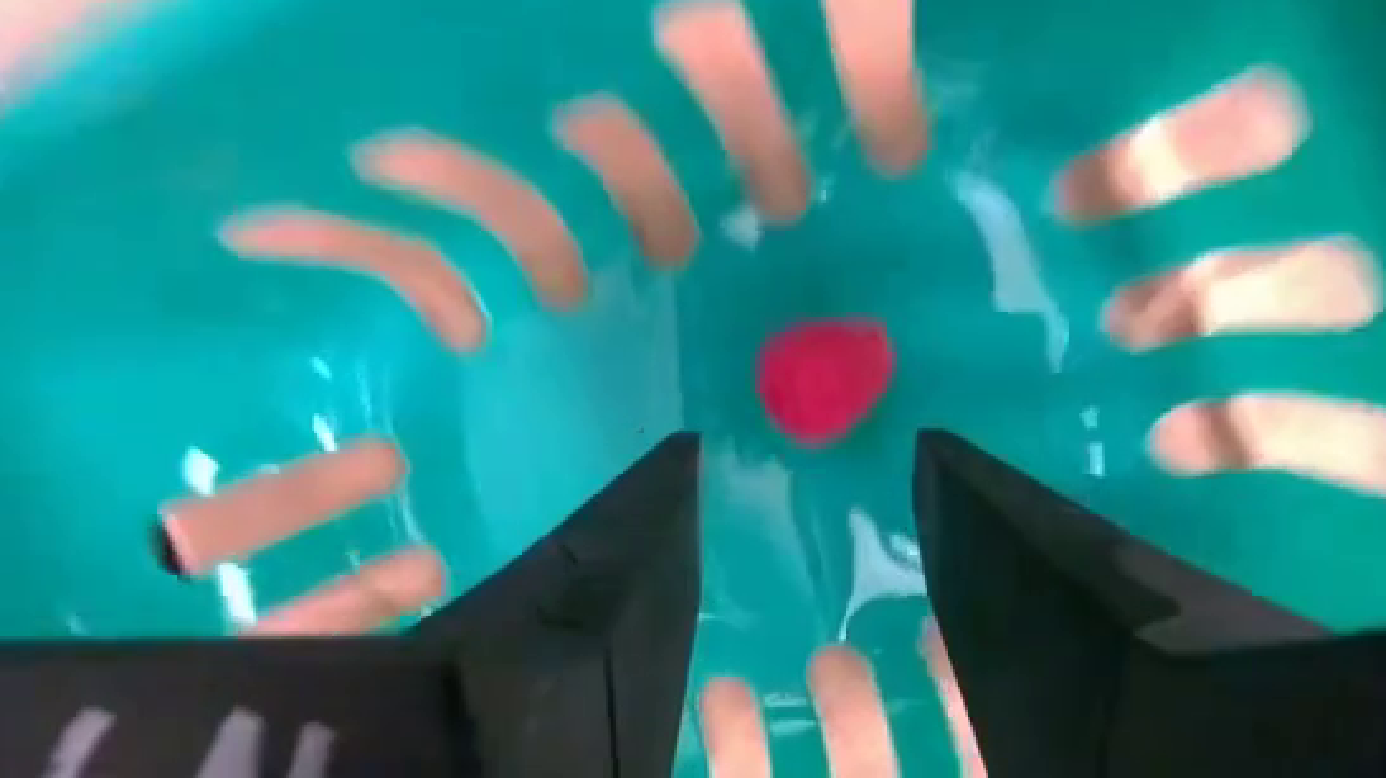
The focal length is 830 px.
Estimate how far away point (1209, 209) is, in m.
0.14
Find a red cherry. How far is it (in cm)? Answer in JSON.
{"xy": [829, 358], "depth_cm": 18.2}
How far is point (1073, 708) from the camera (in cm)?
6.6
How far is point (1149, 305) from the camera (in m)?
0.17
